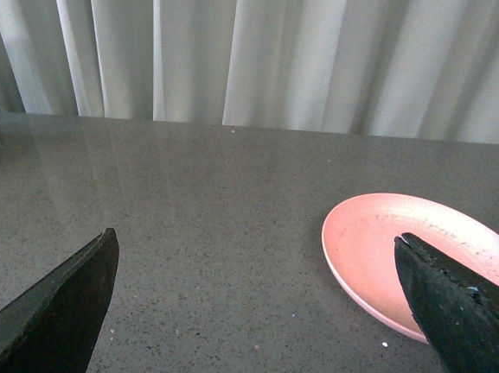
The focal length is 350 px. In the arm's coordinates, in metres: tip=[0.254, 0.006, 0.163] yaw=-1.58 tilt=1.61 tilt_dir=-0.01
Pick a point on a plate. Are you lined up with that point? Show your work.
Plate: pixel (364, 248)
Spot straight below the gripper: below the picture
Gap right in the picture ≈ 0.175 m
Gap up in the picture ≈ 0.253 m
Picture right, in the arm's axes = (cos(yaw), sin(yaw)) = (cos(-1.58), sin(-1.58)) = (-0.009, -1.000)
Picture up, in the arm's axes = (-sin(yaw), cos(yaw)) = (1.000, -0.009)
Move = gap right * picture right + gap up * picture up = 0.175 * (-0.009, -1.000) + 0.253 * (1.000, -0.009) = (0.251, -0.177) m
Target = tip + move = (0.254, 0.006) + (0.251, -0.177) = (0.505, -0.171) m
Length of the move = sqrt(0.251^2 + (-0.177)^2) = 0.307 m
Lined up (within 0.02 m)? 0.307 >= 0.02, so no
